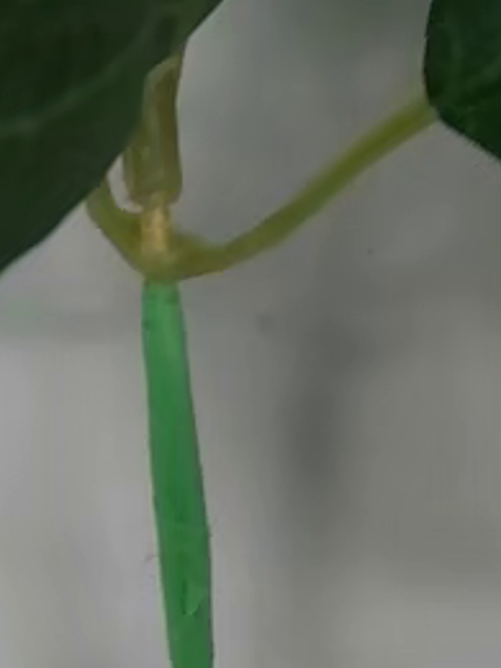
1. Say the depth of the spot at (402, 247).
9.3 cm
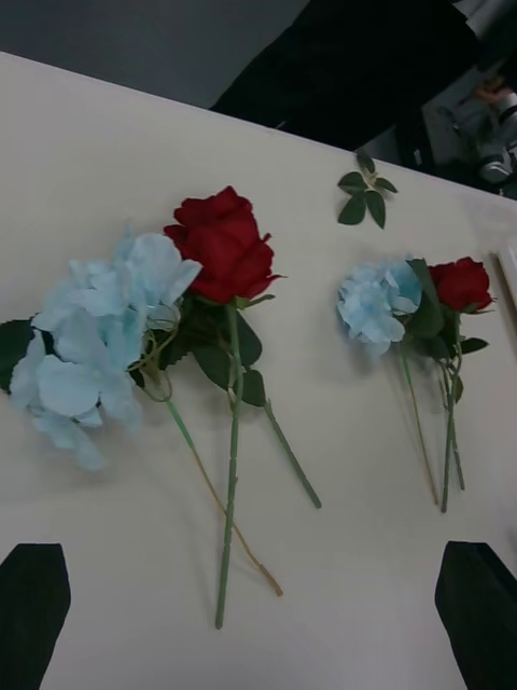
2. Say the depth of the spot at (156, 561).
31.1 cm
